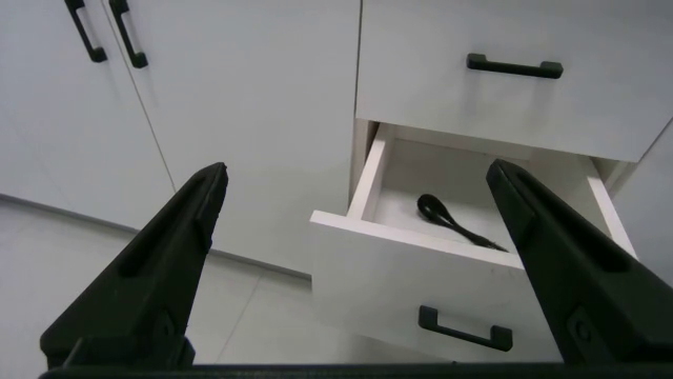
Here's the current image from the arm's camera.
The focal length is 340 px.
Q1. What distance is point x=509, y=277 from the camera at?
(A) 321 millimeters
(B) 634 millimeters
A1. A

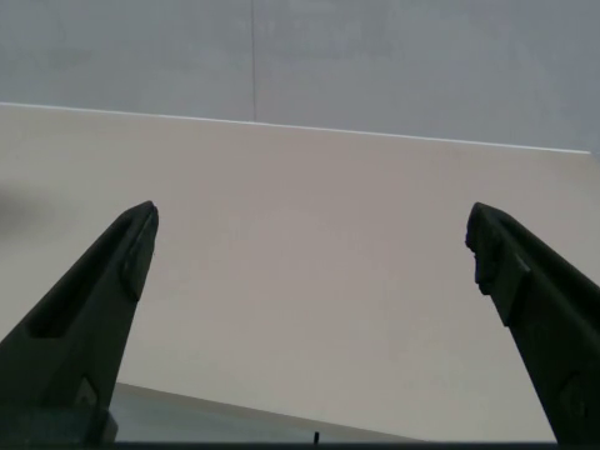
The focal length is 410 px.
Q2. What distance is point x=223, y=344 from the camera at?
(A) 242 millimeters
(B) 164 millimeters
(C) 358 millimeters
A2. C

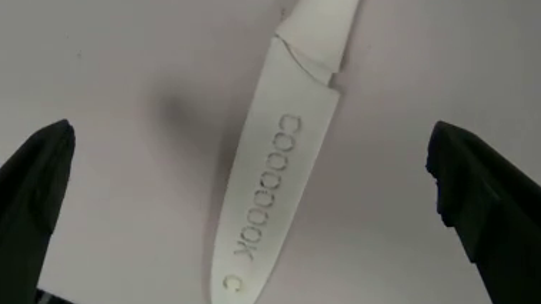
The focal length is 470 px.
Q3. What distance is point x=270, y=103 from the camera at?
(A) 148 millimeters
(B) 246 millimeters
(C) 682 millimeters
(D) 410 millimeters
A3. A

